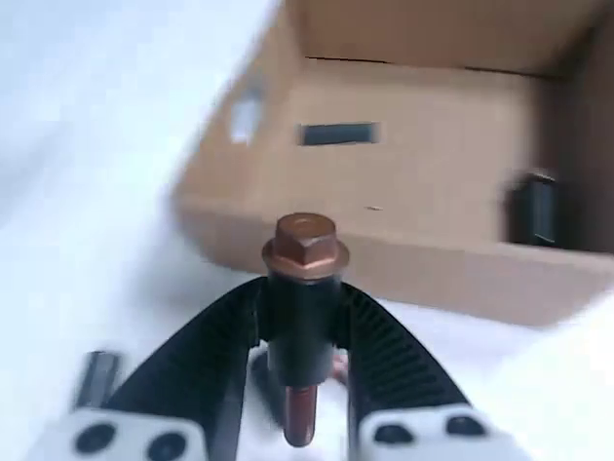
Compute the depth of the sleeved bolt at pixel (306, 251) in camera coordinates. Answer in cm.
I'd estimate 11.3 centimetres.
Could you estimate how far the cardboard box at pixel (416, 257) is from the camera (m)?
That's 0.186 metres.
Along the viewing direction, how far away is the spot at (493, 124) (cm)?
28.2 centimetres, roughly.
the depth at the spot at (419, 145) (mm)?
Somewhere near 282 millimetres.
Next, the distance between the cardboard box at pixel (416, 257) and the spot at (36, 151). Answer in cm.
Best guess: 29.7 centimetres.
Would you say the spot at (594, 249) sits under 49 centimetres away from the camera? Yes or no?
Yes
